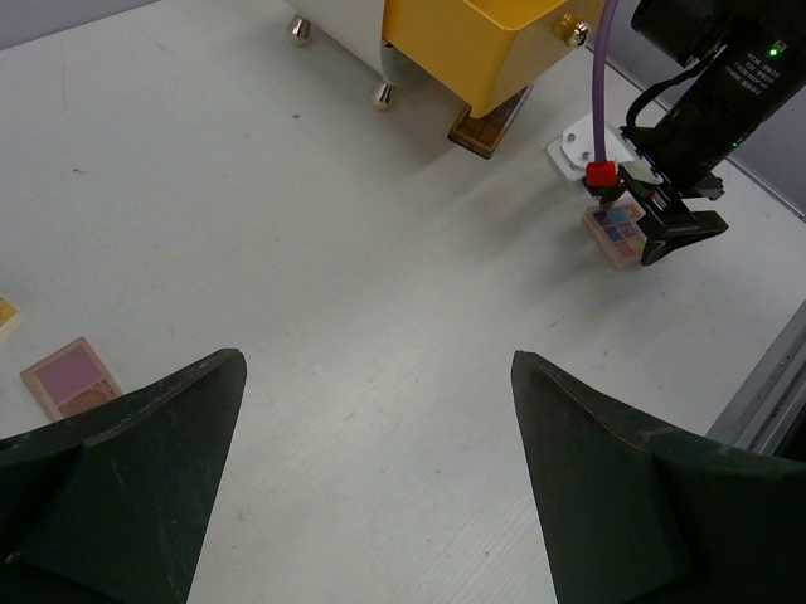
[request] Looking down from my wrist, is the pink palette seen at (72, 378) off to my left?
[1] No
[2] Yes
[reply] 2
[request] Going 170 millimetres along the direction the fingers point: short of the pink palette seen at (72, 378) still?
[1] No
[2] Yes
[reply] 1
